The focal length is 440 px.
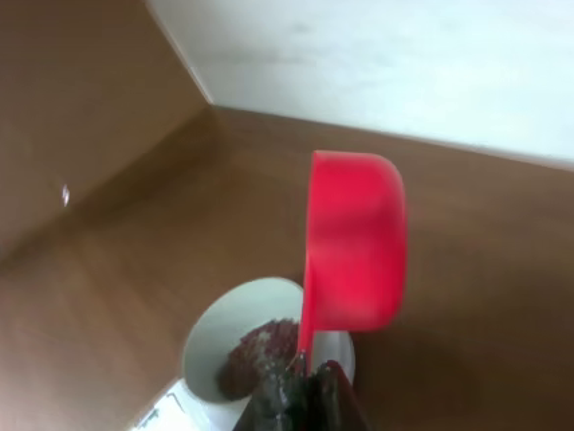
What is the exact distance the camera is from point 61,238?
919 millimetres

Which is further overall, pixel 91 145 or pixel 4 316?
pixel 91 145

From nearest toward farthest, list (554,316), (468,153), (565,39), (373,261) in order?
(373,261), (554,316), (565,39), (468,153)

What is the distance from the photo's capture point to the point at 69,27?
95.9 centimetres

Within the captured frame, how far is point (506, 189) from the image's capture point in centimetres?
46.8

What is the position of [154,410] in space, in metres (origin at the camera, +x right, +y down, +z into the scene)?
(-0.129, 0.190, 0.429)

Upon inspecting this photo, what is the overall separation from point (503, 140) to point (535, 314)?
0.793 feet

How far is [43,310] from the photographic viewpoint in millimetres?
722

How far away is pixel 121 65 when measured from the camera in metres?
1.034

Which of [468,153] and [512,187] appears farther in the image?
[468,153]

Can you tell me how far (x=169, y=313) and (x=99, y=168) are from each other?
0.625 meters

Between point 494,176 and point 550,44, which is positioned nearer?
point 550,44

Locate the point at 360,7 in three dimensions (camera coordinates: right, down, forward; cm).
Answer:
(9.4, -26.4, 55.1)

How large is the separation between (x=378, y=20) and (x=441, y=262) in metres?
0.314

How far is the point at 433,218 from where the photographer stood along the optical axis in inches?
19.15

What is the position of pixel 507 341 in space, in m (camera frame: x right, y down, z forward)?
(0.180, 0.103, 0.342)

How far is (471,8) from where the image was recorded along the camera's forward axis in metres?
0.436

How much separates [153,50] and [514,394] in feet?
3.421

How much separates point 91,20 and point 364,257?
1.071 meters

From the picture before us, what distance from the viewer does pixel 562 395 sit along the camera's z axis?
0.295 m

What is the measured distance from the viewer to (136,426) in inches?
16.94

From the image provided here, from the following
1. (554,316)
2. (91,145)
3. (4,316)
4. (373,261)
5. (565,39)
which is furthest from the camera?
(91,145)

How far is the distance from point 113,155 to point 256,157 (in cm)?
45.5
